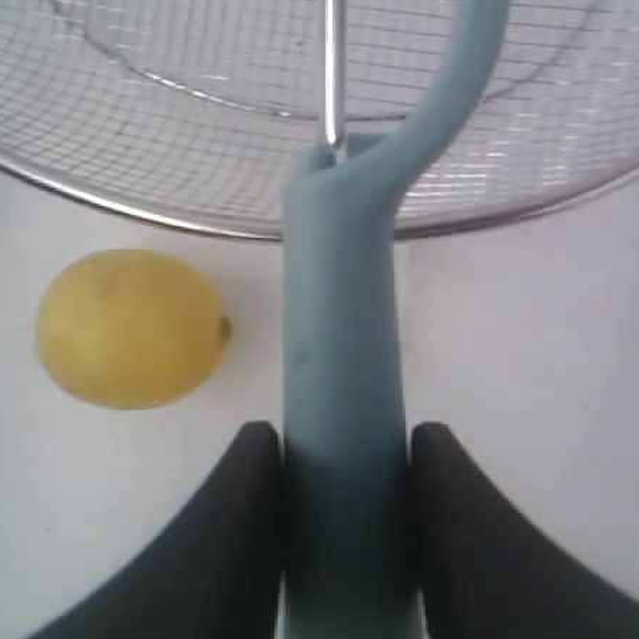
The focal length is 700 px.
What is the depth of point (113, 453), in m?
0.29
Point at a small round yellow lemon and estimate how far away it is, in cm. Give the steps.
Pixel: (133, 327)
Opposite edges: (37, 329), (229, 329)
Size in pixels = 229 - 37 = 192 px
Actual size ≈ 6.5 cm
Distance from the camera = focal length * actual size / size in pixels = 700 * 6.5 / 192 = 23.7 cm
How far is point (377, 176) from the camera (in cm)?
11.4
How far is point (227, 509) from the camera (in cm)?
9.0
